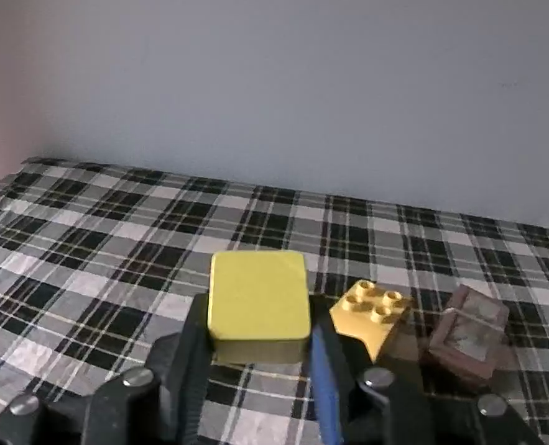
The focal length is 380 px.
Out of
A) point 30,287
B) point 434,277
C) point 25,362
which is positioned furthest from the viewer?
point 434,277

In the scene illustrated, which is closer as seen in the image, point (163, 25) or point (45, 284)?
point (45, 284)

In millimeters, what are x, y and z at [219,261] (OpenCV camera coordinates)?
(-17, 12, 114)

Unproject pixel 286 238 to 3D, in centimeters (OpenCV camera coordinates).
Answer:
(0.9, 1.3, 30.6)

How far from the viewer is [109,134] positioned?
1.272 ft

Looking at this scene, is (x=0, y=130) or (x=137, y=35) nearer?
(x=137, y=35)

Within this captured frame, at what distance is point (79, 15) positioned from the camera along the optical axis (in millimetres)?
323

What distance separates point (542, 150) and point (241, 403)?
35.8 centimetres

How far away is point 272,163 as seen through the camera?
373mm

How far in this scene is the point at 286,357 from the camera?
108mm

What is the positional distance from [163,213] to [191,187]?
54 millimetres

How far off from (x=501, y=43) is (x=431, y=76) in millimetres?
78

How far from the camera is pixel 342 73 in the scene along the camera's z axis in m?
0.318

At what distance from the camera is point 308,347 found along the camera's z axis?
4.10 inches

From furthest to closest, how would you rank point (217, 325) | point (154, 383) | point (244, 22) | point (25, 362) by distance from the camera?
1. point (244, 22)
2. point (25, 362)
3. point (217, 325)
4. point (154, 383)

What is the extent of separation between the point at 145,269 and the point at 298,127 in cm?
19.2

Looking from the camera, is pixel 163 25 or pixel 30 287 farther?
pixel 163 25

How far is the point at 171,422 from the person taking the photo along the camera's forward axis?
0.068 m

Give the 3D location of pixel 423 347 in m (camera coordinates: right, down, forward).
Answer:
(0.091, 0.077, 0.211)

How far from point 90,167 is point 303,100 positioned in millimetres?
243

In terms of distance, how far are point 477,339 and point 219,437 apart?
153mm

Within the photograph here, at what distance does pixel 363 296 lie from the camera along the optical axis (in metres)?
0.192

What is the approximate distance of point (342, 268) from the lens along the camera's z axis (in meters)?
0.277
